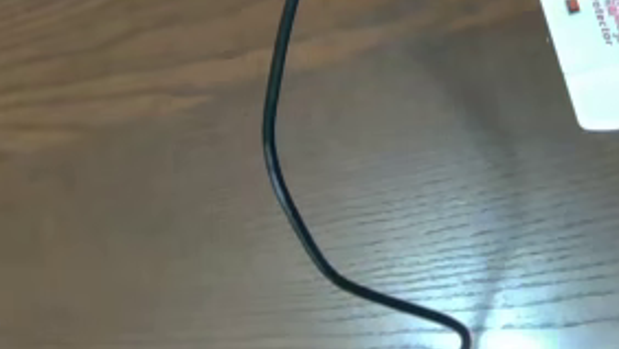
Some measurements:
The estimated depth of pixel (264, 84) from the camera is 41.3 cm.
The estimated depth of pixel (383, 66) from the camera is 38.3 cm.
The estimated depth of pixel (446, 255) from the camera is 39.6 cm.
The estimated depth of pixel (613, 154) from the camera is 34.8 cm.
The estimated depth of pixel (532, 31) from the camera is 34.7 cm.
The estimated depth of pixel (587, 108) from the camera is 32.5 cm.
